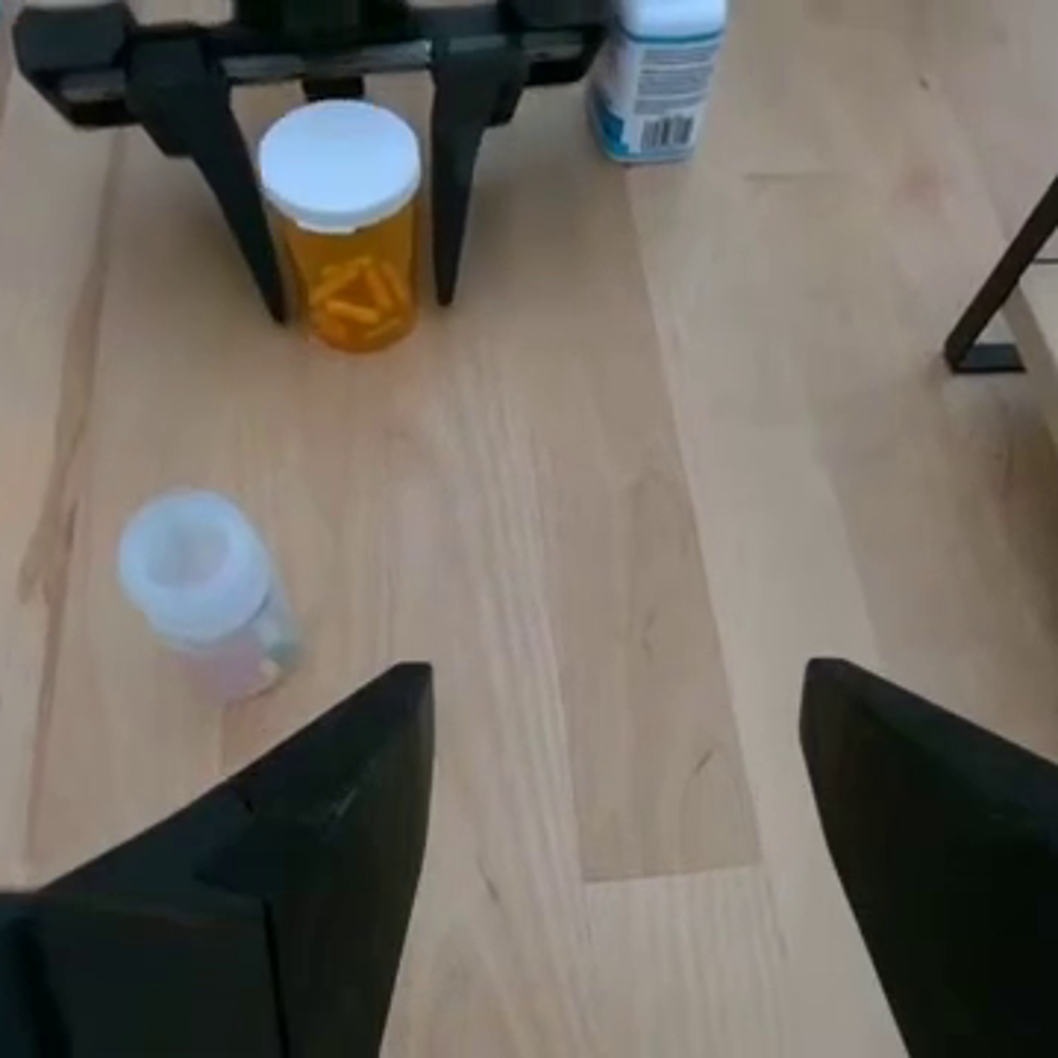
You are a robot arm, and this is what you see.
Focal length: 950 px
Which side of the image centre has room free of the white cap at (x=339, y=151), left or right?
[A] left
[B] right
[B] right
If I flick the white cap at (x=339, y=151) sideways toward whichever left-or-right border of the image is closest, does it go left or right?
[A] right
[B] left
[B] left
